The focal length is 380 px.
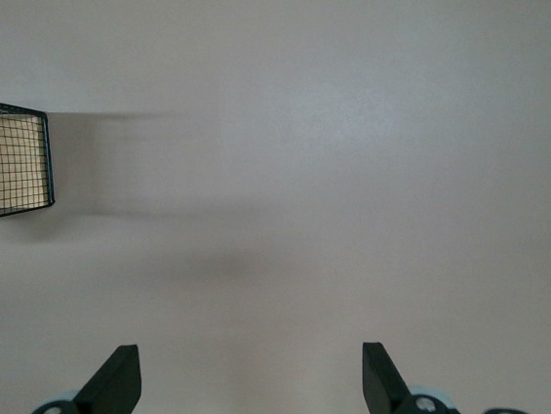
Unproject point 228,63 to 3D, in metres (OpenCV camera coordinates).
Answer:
(-0.076, -0.231, 0.612)

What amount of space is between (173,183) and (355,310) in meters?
0.387

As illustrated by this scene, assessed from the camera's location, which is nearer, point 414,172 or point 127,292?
point 414,172

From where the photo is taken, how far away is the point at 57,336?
0.691 meters

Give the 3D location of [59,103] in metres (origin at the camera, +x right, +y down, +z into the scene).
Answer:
(-0.360, -0.172, 0.629)

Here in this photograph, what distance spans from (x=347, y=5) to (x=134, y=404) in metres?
0.621

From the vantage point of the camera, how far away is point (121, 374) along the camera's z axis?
0.428 ft

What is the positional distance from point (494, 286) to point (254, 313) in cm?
42.5

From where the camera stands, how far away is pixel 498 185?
0.626 metres

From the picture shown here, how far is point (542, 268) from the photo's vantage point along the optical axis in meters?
0.644

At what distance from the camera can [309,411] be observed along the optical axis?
2.289 ft

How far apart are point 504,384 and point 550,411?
0.333ft

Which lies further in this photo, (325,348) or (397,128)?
(325,348)

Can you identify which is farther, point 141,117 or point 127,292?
point 127,292

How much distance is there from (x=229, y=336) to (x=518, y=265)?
522 mm

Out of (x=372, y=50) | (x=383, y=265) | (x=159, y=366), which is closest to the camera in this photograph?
(x=372, y=50)

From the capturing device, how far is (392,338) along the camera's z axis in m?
0.671

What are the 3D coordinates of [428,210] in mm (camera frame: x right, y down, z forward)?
(259, 6, 636)

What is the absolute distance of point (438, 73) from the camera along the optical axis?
1.982ft

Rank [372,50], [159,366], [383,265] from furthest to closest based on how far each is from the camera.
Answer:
[159,366]
[383,265]
[372,50]

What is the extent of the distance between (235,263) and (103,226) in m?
0.239

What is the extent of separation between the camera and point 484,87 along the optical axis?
604 mm

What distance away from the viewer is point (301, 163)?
0.632 m
